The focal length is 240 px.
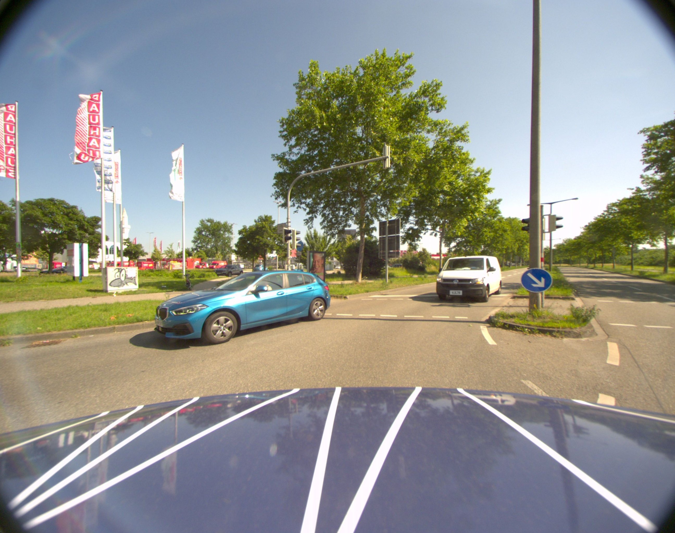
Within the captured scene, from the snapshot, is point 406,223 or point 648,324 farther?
point 406,223

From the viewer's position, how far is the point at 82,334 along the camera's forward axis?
5438 mm

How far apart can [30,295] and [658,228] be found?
167 feet

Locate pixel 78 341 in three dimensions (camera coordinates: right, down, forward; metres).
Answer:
(-5.78, 1.61, 5.26)

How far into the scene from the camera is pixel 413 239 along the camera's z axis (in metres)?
28.2

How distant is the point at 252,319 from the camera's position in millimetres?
5146

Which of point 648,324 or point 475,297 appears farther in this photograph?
point 475,297

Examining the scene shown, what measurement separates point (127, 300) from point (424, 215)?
2849cm

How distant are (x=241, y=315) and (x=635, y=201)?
1718 inches

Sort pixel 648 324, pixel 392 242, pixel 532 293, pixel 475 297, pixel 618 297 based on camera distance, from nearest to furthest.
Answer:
pixel 532 293 < pixel 648 324 < pixel 475 297 < pixel 618 297 < pixel 392 242

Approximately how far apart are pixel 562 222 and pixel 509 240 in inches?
1847

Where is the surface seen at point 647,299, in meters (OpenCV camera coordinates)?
(14.06, 1.38, 10.82)

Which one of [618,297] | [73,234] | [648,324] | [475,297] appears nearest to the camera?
[648,324]

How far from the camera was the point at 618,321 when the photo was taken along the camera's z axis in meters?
6.79

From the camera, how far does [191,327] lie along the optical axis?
14.2 feet

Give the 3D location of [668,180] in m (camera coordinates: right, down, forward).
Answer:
(21.72, -5.84, 15.61)

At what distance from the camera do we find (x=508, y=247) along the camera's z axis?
5602 cm

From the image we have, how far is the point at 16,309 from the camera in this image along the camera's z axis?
8.59 m

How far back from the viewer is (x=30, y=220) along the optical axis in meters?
23.5

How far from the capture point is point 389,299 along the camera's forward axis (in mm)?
11661

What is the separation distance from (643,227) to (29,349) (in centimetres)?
4454

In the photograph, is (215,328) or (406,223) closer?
(215,328)

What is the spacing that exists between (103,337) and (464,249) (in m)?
38.5
